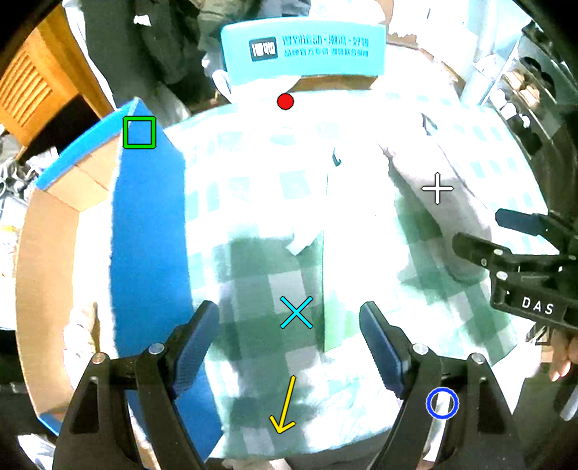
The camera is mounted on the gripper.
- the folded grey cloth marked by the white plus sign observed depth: 18.7 cm
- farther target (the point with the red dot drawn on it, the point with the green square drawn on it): the point with the red dot drawn on it
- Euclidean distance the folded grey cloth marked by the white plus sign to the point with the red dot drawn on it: 21.3 cm
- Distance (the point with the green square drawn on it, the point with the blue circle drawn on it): 37.0 cm
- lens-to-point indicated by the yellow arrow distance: 14.3 cm
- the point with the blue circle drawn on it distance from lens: 13.5 cm
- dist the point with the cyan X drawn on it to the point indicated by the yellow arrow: 11.4 cm
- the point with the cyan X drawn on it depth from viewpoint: 18.4 cm
